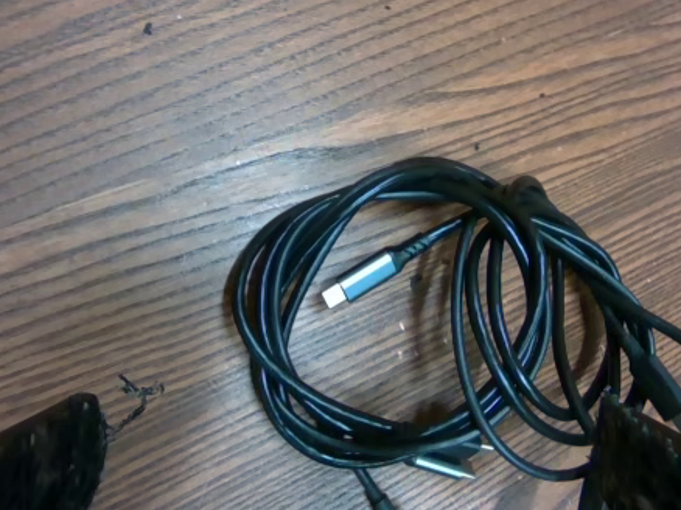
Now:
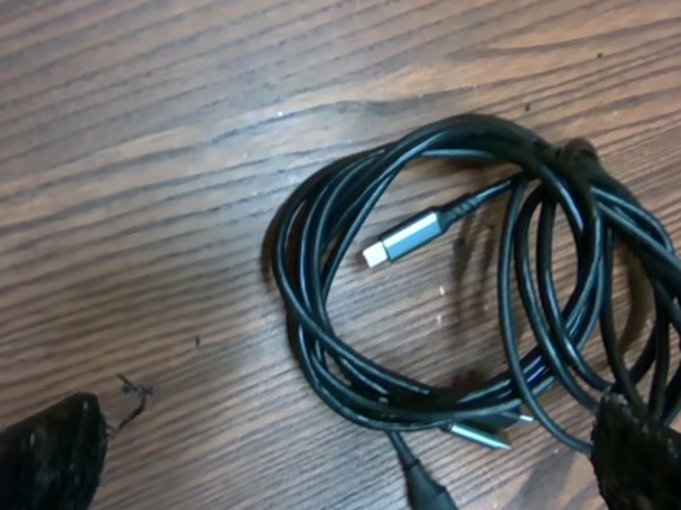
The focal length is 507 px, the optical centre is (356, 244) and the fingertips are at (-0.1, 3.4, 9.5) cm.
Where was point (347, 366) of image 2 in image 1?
[310, 406]
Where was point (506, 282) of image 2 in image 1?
[459, 317]
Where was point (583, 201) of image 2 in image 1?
[528, 237]
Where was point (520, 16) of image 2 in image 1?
[466, 61]
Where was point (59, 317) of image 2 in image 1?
[23, 372]
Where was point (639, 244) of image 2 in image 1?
[588, 273]
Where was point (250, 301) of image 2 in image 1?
[213, 346]
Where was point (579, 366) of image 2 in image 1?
[532, 395]
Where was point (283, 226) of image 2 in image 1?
[243, 272]
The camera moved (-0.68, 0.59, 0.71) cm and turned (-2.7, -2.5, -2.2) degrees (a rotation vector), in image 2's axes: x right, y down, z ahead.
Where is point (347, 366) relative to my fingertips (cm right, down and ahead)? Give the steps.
Same point in image 1: (310, 406)
Lens distortion: small
Corrected for the turn = (310, 406) rotated by (2.7, 2.5, 2.2) degrees = (327, 378)
Disparity in x = 327 − 347 = -20 px
Pixels from centre = 327 − 356 = -29 px
Depth = (focal length × move right − pixels from centre × move ahead) / disparity = (507 × (-0.68) − (-29) × 0.71) / (-20) = (-344.76 − (-20.59)) / (-20) = -324.17 / (-20) = 16.2 cm
Right of the camera = (x − centre x) × depth / focal length = (347 − 356) × 16.2 / 507 = -0.3 cm
Down from the camera = (y − centre y) × depth / focal length = (366 − 244) × 16.2 / 507 = 3.9 cm
From the fingertips = (right, down, depth) − fingertips = (-0.3, 3.9, 16.2) − (-0.1, 3.4, 9.5) = (-0.2, 0.5, 6.7) cm
Would the fingertips close on that exact spot? no
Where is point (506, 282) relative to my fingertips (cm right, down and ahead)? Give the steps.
Same point in image 1: (459, 317)
Lens distortion: small
Corrected for the turn = (459, 317) rotated by (2.7, 2.5, 2.2) degrees = (479, 298)
Disparity in x = 479 − 506 = -27 px
Pixels from centre = 479 − 356 = 123 px
Depth = (focal length × move right − pixels from centre × move ahead) / disparity = (507 × (-0.68) − 123 × 0.71) / (-27) = (-344.76 − 87.33) / (-27) = -432.09 / (-27) = 16.0 cm
Right of the camera = (x − centre x) × depth / focal length = (506 − 356) × 16.0 / 507 = 4.7 cm
Down from the camera = (y − centre y) × depth / focal length = (282 − 244) × 16.0 / 507 = 1.2 cm
From the fingertips = (right, down, depth) − fingertips = (4.7, 1.2, 16.0) − (-0.1, 3.4, 9.5) = (4.8, -2.2, 6.5) cm
Would the fingertips close on that exact spot? no
